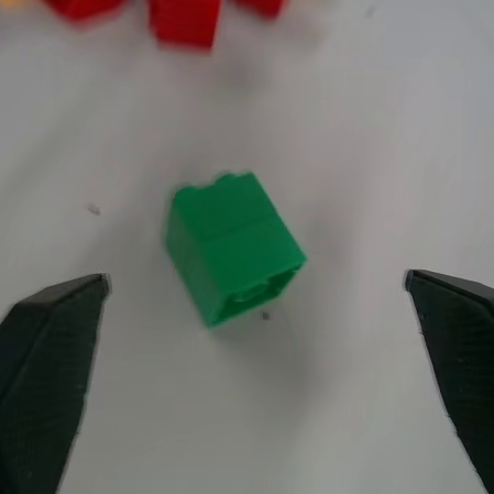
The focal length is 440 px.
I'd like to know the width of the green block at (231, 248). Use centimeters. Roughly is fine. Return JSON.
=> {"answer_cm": 4}
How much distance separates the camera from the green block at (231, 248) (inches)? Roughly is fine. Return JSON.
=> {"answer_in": 5}
